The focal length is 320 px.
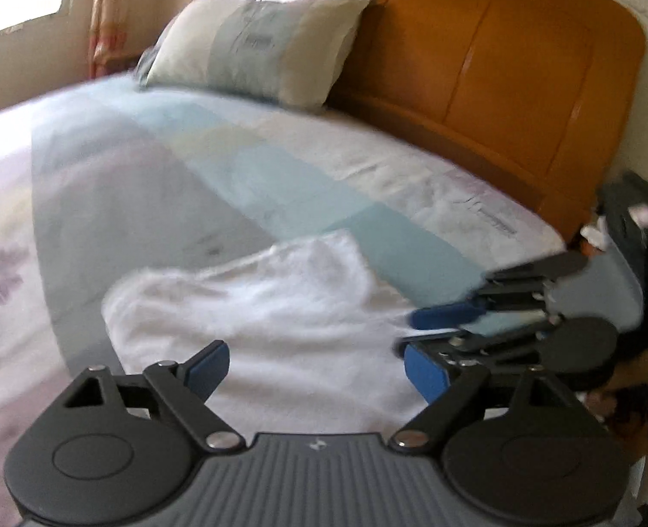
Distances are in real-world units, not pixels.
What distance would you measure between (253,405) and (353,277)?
0.14 m

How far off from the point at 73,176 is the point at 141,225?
0.20 meters

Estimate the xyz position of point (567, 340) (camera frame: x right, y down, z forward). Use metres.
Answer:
(0.122, 0.038, 0.123)

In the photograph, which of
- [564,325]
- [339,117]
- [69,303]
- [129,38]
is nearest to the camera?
[564,325]

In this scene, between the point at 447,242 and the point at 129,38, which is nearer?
the point at 447,242

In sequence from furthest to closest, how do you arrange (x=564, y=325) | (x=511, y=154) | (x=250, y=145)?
(x=511, y=154) > (x=250, y=145) > (x=564, y=325)

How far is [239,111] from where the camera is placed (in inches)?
24.70

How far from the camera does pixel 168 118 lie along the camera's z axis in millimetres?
555

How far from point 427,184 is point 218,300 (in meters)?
0.40

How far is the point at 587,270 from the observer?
0.528ft

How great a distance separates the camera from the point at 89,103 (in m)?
0.64

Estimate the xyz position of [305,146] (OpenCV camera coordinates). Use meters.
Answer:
(-0.032, -0.202, 0.527)

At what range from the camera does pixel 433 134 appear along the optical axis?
674 mm

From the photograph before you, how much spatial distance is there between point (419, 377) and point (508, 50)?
73.3 cm

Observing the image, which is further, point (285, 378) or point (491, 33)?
point (491, 33)

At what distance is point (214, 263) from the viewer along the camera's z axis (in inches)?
11.29

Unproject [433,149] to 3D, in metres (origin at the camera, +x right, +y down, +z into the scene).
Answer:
(0.255, -0.266, 0.686)

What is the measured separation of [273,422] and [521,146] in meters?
0.68

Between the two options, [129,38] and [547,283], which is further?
[129,38]

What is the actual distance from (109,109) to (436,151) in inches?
31.62

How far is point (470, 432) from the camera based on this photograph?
2.32 inches

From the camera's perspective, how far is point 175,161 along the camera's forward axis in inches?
16.62

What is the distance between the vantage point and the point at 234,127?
54.8 centimetres
